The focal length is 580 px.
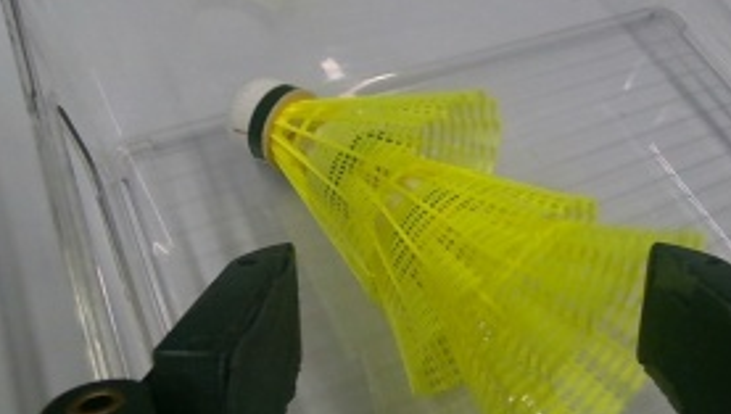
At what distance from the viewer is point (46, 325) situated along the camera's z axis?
0.553 ft

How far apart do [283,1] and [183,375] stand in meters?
0.21

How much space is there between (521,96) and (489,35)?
0.03 m

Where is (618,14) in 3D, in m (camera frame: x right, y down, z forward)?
(0.119, -0.090, 0.264)

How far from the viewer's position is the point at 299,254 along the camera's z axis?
18.6cm

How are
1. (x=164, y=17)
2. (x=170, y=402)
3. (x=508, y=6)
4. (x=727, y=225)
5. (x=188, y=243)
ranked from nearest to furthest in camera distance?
(x=170, y=402) → (x=188, y=243) → (x=727, y=225) → (x=164, y=17) → (x=508, y=6)

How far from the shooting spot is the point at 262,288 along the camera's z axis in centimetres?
8.4

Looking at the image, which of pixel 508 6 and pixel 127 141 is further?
pixel 508 6

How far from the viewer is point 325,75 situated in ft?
0.74

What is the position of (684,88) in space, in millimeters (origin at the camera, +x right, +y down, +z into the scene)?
(141, -53, 244)

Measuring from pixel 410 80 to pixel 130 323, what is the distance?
0.13 meters

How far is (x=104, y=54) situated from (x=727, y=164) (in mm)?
245

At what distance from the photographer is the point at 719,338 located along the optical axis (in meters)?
0.07

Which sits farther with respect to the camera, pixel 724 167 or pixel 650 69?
pixel 650 69

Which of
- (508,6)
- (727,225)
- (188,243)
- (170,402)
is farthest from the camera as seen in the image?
(508,6)

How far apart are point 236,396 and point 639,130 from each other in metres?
0.21

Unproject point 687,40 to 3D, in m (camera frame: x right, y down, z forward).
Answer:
(0.151, -0.078, 0.260)

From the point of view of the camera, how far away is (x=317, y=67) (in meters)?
0.23

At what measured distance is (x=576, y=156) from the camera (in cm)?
21.8

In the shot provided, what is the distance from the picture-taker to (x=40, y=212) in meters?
0.19

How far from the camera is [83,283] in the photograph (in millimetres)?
176

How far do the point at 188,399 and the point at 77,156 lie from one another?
15.5 cm
